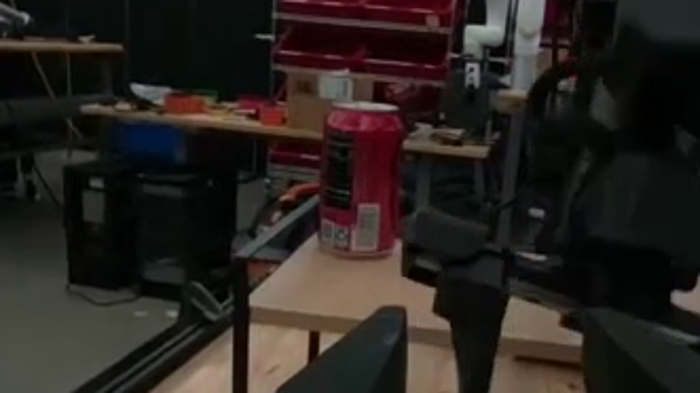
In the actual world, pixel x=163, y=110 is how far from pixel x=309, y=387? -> 3.310 m
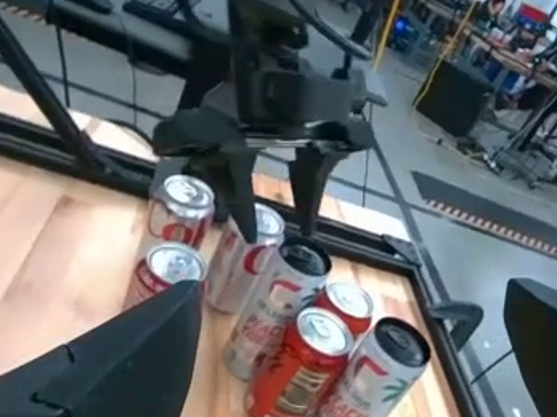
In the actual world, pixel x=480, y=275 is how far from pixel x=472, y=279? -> 0.100 m
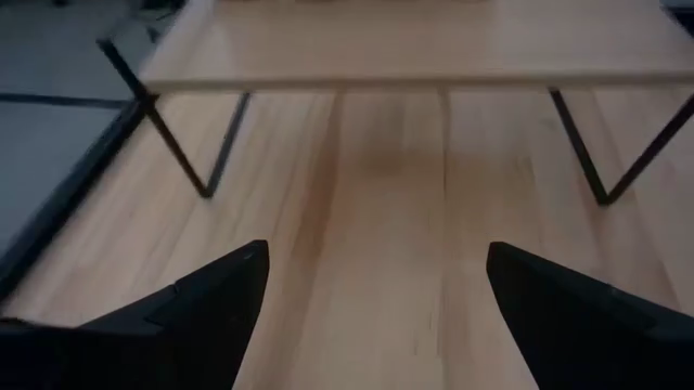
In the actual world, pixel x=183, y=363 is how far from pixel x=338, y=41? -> 0.258 m
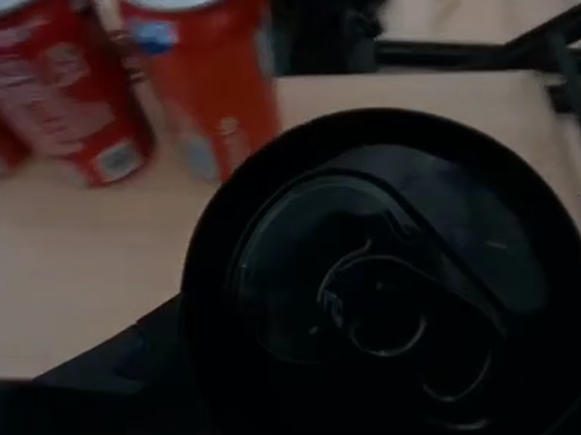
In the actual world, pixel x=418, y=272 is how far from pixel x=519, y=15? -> 0.608 m
